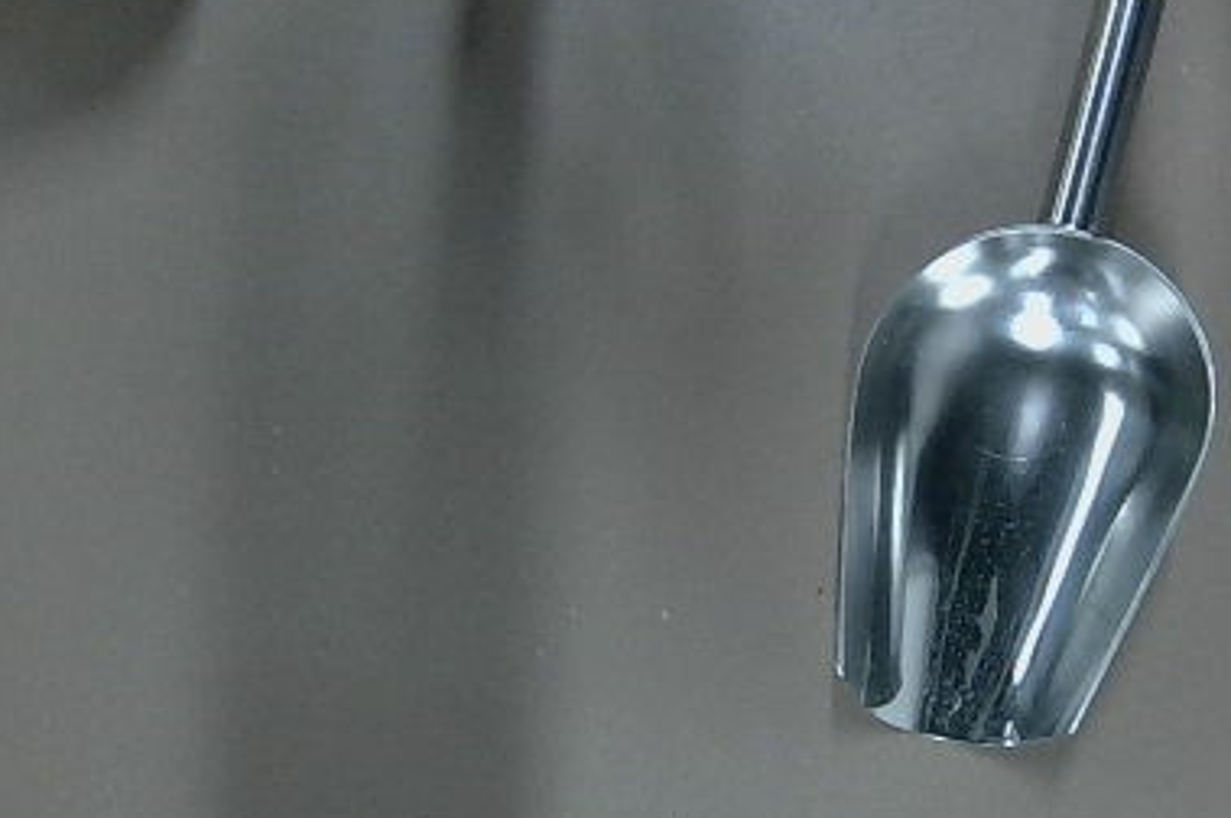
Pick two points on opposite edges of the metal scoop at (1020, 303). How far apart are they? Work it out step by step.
Real size ≈ 8.1 cm
Opposite edges: (913, 282), (1207, 341)
Size in the image = sqrt((1207 - 913)^2 + (341 - 282)^2) = 300 px
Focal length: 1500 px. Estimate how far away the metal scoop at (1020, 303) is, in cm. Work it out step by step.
Distance = focal length * real size / size in the image = 1500 * 8.1 / 300 = 40.5 cm
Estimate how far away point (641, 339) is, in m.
0.446
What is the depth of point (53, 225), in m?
0.442
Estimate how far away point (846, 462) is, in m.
0.427
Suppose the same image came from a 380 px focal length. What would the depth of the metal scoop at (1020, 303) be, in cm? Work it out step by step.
Distance = focal length * real size / size in the image = 380 * 8.1 / 300 = 10.3 cm
